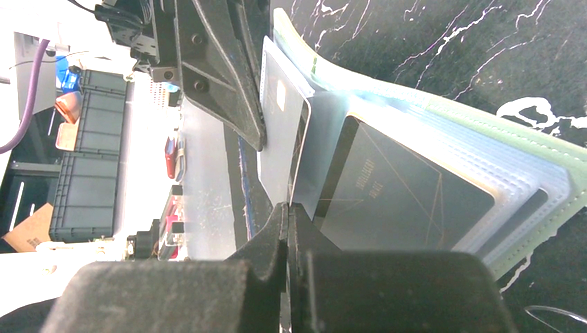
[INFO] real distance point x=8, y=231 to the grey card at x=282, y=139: 2.88 m
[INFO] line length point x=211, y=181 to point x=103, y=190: 2.01 m
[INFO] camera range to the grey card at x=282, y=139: 0.14 m
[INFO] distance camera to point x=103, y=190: 2.15 m
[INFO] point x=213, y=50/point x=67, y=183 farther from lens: point x=67, y=183
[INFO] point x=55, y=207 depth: 1.97 m
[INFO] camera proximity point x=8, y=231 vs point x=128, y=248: point x=128, y=248
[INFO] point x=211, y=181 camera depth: 0.56 m
